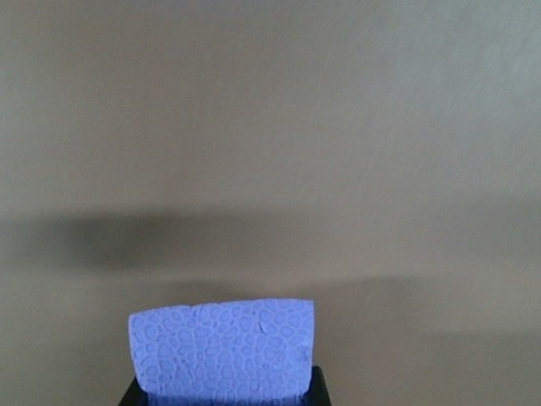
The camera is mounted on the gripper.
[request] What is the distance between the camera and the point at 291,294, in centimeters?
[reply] Around 22.7 cm
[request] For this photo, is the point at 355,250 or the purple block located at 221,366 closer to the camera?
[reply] The purple block located at 221,366
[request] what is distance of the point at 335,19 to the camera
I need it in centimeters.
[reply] Around 20.8 cm
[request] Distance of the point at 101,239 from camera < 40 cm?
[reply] Yes
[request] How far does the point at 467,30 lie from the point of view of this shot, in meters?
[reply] Around 0.203 m
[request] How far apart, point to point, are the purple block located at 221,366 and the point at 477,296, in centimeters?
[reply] Around 13.4 cm
